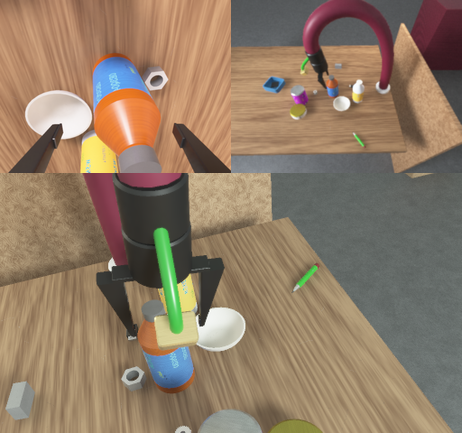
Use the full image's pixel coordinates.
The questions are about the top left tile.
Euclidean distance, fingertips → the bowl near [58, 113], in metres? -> 0.176 m from the fingertips.
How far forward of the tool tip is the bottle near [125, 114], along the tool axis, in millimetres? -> The bottle near [125, 114] is 13 mm ahead.
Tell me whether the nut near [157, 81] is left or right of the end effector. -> right
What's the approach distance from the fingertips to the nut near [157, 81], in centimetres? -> Around 13.7 cm forward.
